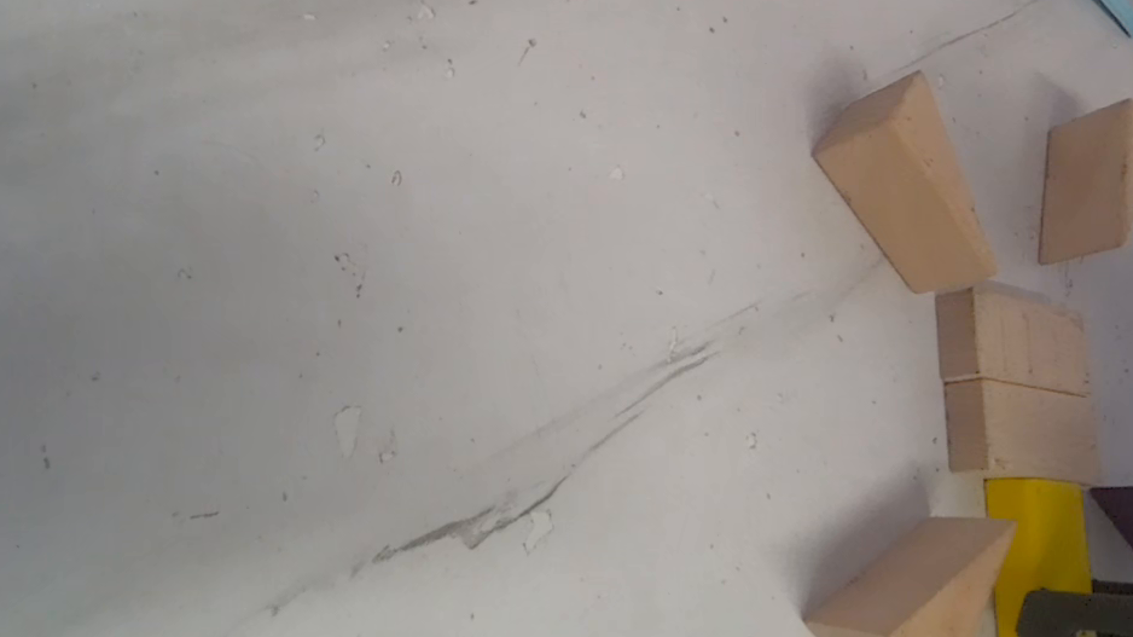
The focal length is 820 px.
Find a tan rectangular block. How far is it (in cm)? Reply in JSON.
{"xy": [1016, 427], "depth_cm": 27.4}
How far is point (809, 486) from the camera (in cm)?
25.1
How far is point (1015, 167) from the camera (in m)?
0.321
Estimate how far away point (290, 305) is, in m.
0.194
